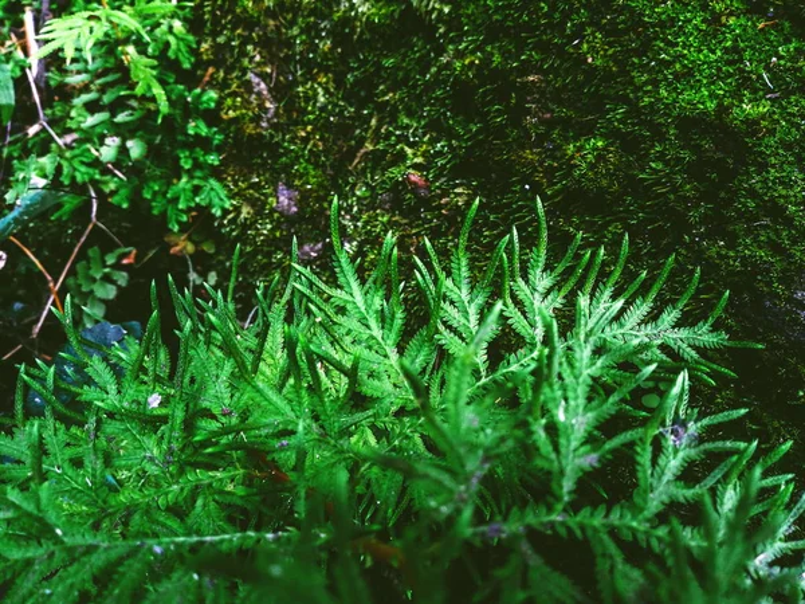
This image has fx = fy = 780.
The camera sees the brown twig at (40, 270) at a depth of thirty-seven centimetres.
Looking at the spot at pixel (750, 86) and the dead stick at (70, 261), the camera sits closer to the spot at pixel (750, 86).
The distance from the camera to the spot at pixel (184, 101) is thirty-five centimetres.
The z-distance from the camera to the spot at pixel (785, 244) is twenty-six centimetres.
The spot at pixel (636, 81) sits twenty-eight centimetres from the camera.
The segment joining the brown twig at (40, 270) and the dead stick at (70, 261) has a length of two centimetres.
